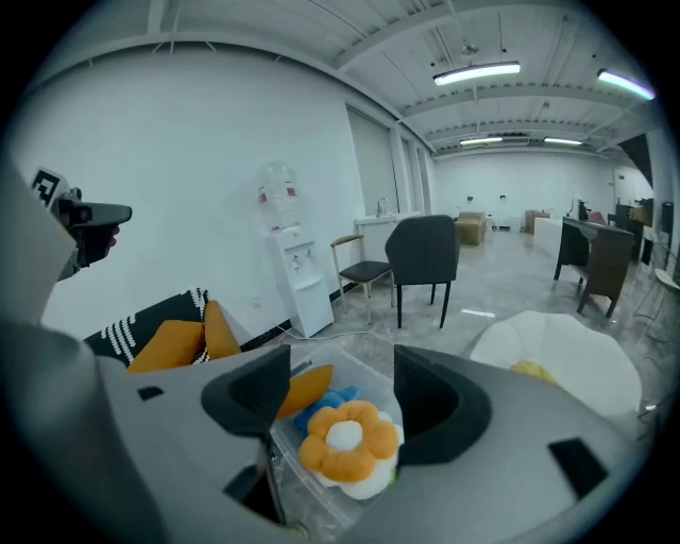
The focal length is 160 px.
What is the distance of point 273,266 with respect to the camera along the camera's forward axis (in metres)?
1.152

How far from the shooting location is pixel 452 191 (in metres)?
4.045

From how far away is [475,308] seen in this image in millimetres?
1103

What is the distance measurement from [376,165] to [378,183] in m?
0.318

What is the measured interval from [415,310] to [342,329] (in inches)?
25.62

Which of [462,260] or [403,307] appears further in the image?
[462,260]

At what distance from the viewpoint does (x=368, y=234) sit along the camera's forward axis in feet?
5.873

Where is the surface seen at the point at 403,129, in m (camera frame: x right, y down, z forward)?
(1.371, -3.033, 2.652)

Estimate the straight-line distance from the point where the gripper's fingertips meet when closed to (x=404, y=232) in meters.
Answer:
0.799

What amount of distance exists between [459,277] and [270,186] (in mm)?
2099

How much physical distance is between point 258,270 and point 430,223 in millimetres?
1169

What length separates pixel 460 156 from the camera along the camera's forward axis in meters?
3.450

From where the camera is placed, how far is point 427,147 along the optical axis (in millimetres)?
3637

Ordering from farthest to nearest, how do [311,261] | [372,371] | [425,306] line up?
[425,306], [311,261], [372,371]

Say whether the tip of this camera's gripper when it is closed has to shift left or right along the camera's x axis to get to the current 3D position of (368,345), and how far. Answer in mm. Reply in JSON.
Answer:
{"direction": "right", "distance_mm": 206}

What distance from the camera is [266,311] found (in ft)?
3.960

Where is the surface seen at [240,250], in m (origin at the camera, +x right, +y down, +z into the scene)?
(-0.701, -0.140, 1.030)

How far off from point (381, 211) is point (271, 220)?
155.7 cm

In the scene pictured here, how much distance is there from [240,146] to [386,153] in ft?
8.752

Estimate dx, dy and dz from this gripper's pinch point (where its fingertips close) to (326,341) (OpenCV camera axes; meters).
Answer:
(-0.089, 0.490, 1.045)

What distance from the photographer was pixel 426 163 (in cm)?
360.8

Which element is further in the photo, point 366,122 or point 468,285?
point 366,122

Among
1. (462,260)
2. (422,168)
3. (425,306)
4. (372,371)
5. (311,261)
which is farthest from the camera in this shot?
(422,168)

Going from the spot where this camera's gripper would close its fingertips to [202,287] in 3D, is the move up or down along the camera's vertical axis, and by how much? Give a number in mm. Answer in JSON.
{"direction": "down", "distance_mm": 62}

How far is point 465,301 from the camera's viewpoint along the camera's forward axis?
48.49 inches

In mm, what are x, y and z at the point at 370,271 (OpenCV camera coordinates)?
(242, 12, 1243)

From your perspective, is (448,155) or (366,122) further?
(448,155)
